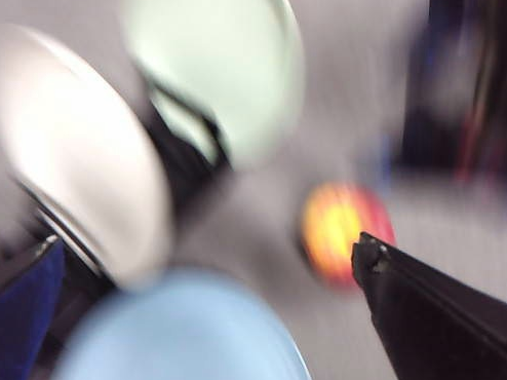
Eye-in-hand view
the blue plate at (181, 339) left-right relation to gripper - Left.
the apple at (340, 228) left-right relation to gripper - Right.
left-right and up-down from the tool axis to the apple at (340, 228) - Right 0.102 metres; down 0.110 metres.
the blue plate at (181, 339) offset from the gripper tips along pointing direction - 0.205 metres.
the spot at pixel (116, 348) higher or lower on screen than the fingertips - Lower.
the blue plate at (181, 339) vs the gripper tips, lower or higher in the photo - Lower.
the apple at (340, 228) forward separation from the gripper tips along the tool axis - 0.209 metres.
